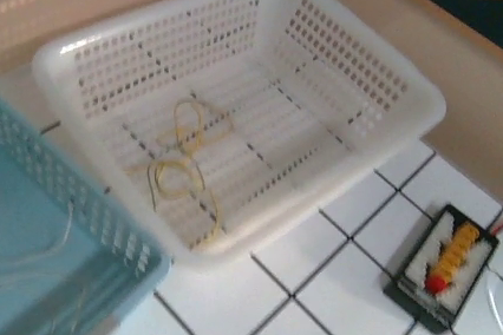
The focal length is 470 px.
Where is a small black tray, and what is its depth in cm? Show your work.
Location: (422, 304)
Edge pixels: (413, 249), (471, 289)
Apparent size = √((471 - 413)² + (289 - 249)²) = 70 px
Physical size ≈ 6.7 cm
Distance from the camera = focal length · physical size / apparent size = 470 · 6.7 / 70 = 45.0 cm
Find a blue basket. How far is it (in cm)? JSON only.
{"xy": [76, 191], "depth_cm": 40.2}
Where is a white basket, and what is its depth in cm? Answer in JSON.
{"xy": [364, 67], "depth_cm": 52.3}
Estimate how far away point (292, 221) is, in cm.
36.5
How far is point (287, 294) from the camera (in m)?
0.45
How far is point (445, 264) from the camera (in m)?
0.47
